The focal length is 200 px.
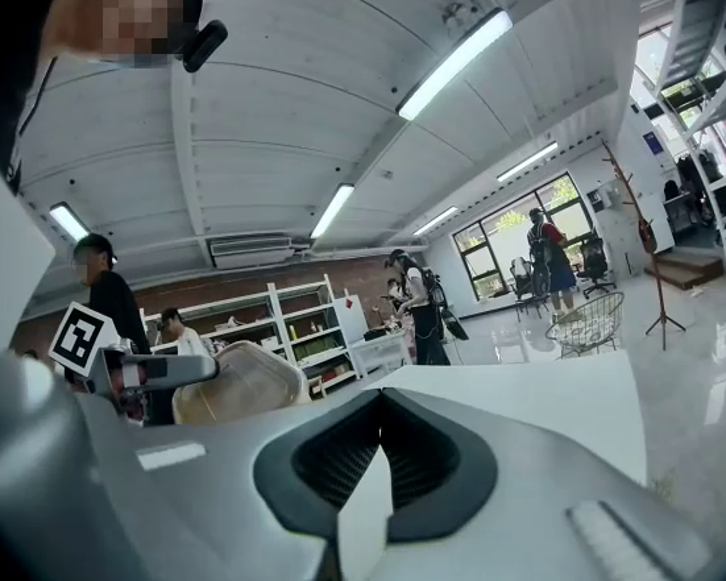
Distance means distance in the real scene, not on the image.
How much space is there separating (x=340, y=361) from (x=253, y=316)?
1.84 m

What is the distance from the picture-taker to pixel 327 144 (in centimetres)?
199.6

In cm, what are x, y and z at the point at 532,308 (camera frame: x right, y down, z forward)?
(358.3, 38.9, 336.2)

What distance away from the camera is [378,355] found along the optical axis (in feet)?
6.97

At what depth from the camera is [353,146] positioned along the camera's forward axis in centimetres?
213.3

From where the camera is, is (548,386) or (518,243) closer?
(548,386)

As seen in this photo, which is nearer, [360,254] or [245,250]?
[245,250]

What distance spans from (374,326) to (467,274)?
2.84 meters

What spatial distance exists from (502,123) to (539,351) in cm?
325.2

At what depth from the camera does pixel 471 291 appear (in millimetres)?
4902

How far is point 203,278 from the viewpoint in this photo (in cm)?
343.3

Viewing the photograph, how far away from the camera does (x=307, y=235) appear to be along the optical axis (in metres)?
3.95

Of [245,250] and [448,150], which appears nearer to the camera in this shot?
[448,150]

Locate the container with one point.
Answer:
(239, 378)

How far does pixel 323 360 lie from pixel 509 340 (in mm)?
3130

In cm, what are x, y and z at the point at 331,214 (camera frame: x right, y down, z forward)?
(-47.0, -111.3, 280.9)

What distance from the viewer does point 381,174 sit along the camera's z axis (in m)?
2.79

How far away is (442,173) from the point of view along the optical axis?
3.07 metres
